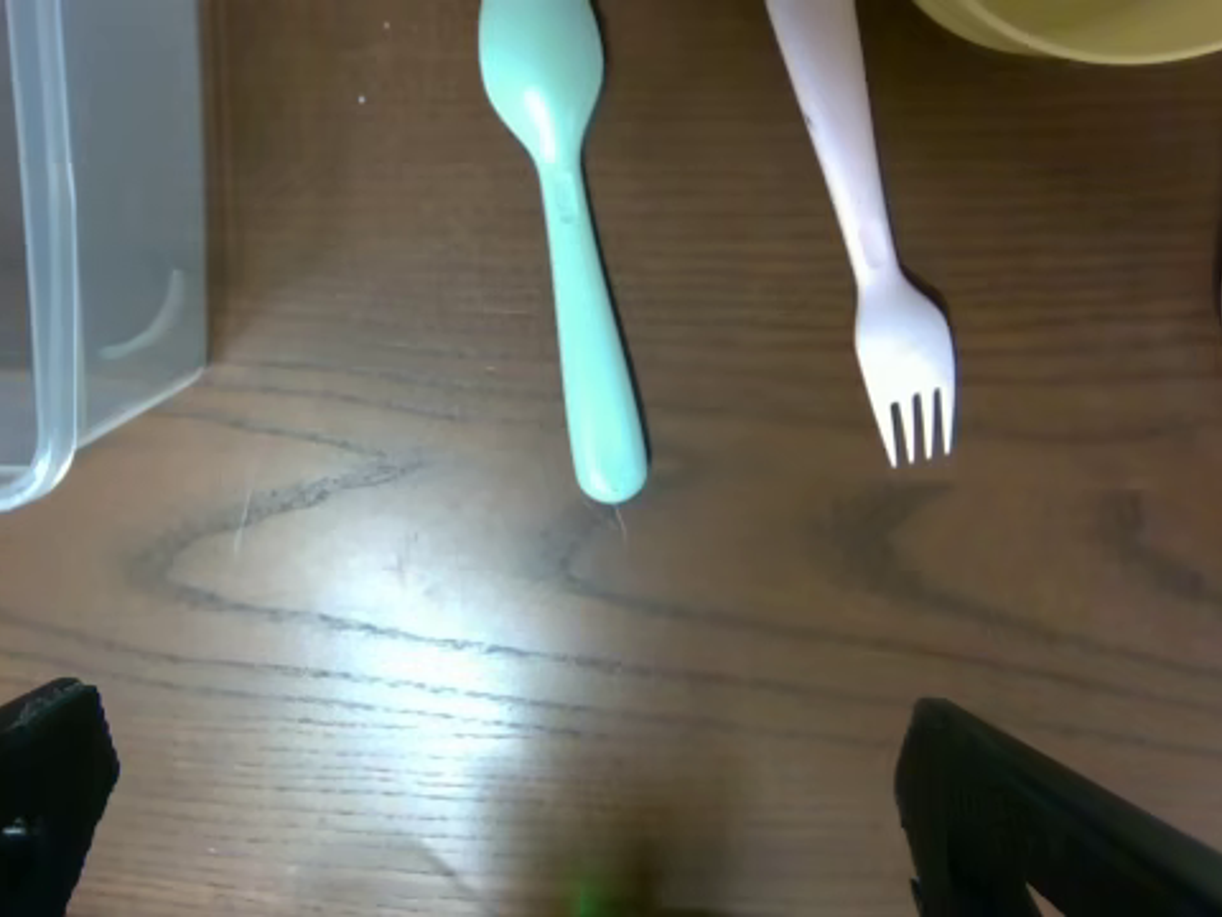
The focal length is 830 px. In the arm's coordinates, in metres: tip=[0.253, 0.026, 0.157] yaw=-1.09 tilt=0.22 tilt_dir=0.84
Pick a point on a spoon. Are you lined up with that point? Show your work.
Spoon: pixel (558, 110)
Where the gripper would land: (537, 446)
Error right in the picture: about 0.005 m
Error up in the picture: about 0.098 m
Picture right, in the arm's axes = (cos(yaw), sin(yaw)) = (cos(-1.09), sin(-1.09)) = (0.462, -0.887)
Picture up, in the arm's axes = (-sin(yaw), cos(yaw)) = (0.887, 0.462)
Move = error right * picture right + error up * picture up = 0.005 * (0.462, -0.887) + 0.098 * (0.887, 0.462) = (0.089, 0.041) m
New position = tip + move = (0.253, 0.026) + (0.089, 0.041) = (0.342, 0.067) m
Length of the move = sqrt(0.089^2 + 0.041^2) = 0.098 m
Lined up (within 0.02 m)? 0.098 >= 0.02, so no
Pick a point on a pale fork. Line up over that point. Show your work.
Pale fork: pixel (902, 332)
Where the gripper would land: (537, 446)
Error right in the picture: about 0.104 m
Error up in the picture: about 0.038 m
Picture right, in the arm's axes = (cos(yaw), sin(yaw)) = (cos(-1.09), sin(-1.09)) = (0.462, -0.887)
Picture up, in the arm's axes = (-sin(yaw), cos(yaw)) = (0.887, 0.462)
Move = error right * picture right + error up * picture up = 0.104 * (0.462, -0.887) + 0.038 * (0.887, 0.462) = (0.082, -0.075) m
New position = tip + move = (0.253, 0.026) + (0.082, -0.075) = (0.335, -0.049) m
Length of the move = sqrt(0.082^2 + (-0.075)^2) = 0.111 m
Lined up already (within 0.02 m)? 0.111 >= 0.02, so no
